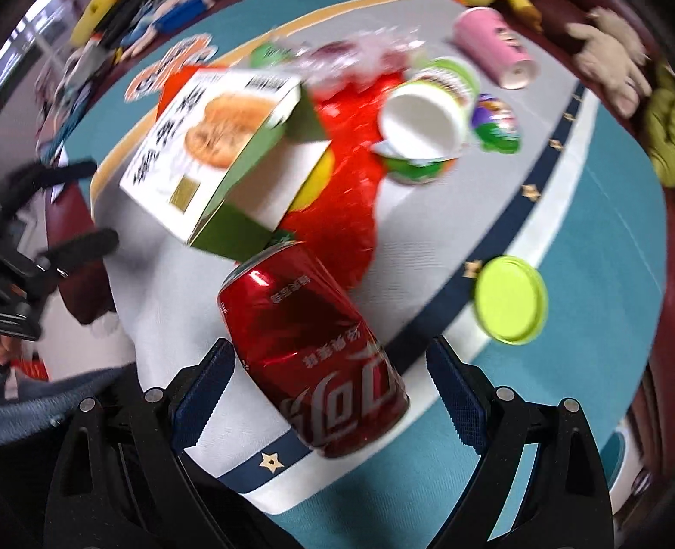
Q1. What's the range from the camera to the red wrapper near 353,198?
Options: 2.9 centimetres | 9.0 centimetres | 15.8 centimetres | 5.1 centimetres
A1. 15.8 centimetres

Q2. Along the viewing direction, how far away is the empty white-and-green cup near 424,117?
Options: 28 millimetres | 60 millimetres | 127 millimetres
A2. 127 millimetres

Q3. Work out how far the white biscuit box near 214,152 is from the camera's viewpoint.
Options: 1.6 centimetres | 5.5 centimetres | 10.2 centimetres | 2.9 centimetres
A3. 10.2 centimetres

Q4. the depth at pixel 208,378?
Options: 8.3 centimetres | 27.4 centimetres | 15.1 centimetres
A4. 8.3 centimetres

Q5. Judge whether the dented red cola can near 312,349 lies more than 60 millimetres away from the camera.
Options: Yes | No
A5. Yes

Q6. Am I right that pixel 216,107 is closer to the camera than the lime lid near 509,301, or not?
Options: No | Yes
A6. Yes

